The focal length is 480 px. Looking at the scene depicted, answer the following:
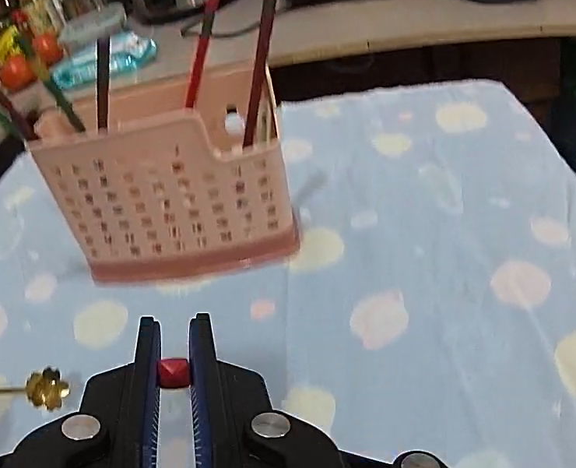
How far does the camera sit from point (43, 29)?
101.2 centimetres

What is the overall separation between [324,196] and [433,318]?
16.7 cm

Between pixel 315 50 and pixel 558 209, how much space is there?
0.428 m

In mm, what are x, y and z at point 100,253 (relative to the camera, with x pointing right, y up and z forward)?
(-157, -17, 385)

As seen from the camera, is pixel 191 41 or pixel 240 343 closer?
pixel 240 343

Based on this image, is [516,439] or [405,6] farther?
[405,6]

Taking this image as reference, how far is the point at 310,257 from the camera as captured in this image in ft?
1.286

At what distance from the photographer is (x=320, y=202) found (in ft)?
1.447

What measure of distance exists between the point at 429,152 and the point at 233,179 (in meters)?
0.226

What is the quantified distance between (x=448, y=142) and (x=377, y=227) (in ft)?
0.486

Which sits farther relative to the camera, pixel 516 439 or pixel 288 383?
pixel 288 383

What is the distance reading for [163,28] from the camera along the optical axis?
920 millimetres

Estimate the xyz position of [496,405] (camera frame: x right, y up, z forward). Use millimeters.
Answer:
(134, -104, 267)

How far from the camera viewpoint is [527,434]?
0.248m

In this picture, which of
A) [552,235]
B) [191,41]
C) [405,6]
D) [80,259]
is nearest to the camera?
[552,235]

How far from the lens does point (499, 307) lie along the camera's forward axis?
31.9 cm

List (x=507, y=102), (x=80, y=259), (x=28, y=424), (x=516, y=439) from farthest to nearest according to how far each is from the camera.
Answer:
(x=507, y=102)
(x=80, y=259)
(x=28, y=424)
(x=516, y=439)

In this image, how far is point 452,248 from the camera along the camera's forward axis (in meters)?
0.370

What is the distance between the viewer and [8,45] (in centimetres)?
95.2

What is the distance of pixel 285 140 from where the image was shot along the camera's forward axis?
0.532 metres

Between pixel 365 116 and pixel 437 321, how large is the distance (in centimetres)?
29.2

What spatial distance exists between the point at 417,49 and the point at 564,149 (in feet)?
1.574

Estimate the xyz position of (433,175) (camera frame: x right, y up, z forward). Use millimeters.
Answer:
(139, 53, 442)
